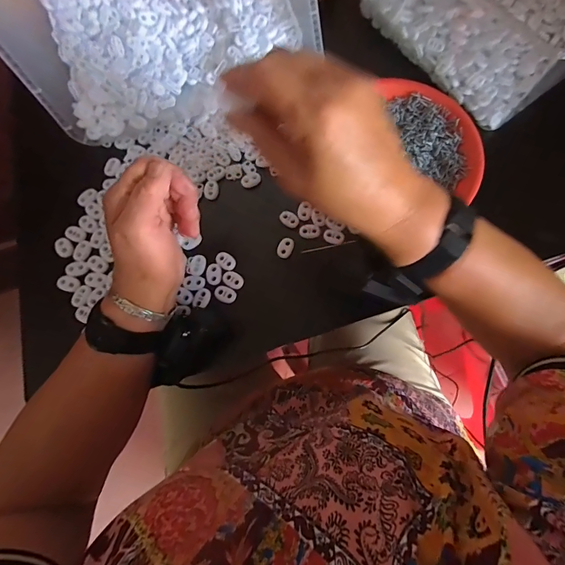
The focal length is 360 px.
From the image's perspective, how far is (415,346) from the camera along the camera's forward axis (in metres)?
0.520

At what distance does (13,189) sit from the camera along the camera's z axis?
129.7 centimetres

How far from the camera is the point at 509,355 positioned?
25.5 centimetres

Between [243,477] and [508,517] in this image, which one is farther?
[243,477]

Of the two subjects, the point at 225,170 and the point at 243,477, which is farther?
the point at 225,170

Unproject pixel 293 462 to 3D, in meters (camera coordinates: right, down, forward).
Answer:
(0.012, 0.127, 0.277)

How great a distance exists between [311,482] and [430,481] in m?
0.079

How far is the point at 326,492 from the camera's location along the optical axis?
244mm

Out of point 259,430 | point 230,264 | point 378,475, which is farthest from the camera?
point 230,264

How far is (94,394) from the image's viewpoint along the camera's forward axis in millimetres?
320

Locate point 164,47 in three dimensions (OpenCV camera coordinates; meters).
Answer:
(-0.138, -0.284, 0.424)

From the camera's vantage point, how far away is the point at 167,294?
1.039 ft

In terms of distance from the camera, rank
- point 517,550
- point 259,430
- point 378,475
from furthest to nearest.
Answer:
point 259,430, point 378,475, point 517,550

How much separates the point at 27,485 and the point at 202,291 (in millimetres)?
191

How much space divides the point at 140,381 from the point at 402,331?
1.126 ft

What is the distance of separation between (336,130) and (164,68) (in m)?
0.355

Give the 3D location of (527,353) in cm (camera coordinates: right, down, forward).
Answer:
(18.1, 5.1, 24.8)

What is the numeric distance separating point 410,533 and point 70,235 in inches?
16.28

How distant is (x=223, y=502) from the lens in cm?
26.6

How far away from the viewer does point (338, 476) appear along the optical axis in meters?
0.249

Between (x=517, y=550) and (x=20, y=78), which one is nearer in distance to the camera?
(x=517, y=550)

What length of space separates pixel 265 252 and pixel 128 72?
26.8 centimetres

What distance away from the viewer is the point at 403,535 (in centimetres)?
19.6
